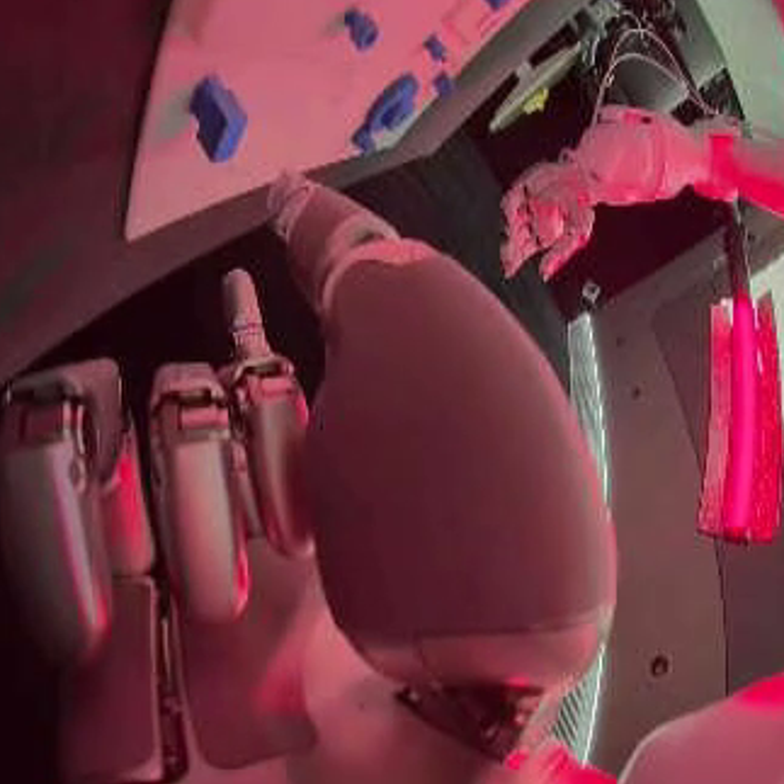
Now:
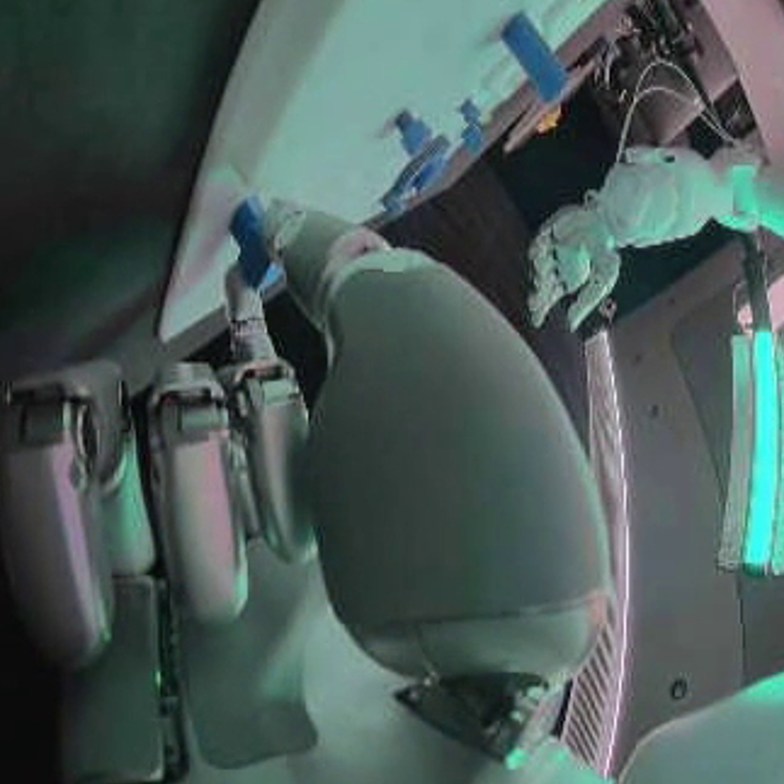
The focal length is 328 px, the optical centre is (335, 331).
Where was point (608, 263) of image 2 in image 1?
[581, 217]
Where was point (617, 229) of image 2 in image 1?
[591, 184]
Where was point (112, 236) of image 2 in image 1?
[82, 101]
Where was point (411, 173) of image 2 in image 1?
[379, 109]
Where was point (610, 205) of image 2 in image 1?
[585, 161]
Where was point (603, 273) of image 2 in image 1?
[576, 225]
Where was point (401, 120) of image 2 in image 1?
[350, 16]
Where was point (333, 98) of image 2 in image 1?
out of view
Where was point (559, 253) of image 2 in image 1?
[533, 208]
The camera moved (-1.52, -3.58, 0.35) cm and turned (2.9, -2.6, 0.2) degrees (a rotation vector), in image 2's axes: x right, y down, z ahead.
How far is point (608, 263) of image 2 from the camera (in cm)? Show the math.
In image 1: (581, 217)
Lens distortion: too large to triangulate
Estimated depth ≈ 33.0 cm
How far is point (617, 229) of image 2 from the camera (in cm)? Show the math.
In image 1: (591, 184)
Lens distortion: too large to triangulate
Estimated depth ≈ 31.4 cm
